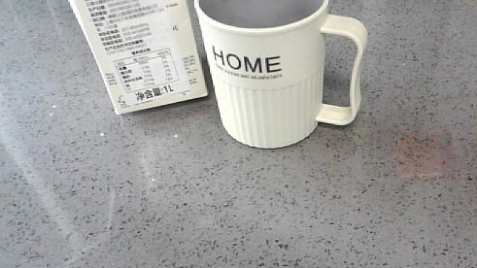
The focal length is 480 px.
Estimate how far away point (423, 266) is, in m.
0.28
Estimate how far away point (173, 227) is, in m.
0.30
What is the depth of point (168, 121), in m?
0.36
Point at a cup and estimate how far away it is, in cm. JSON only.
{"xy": [248, 14], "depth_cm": 34.3}
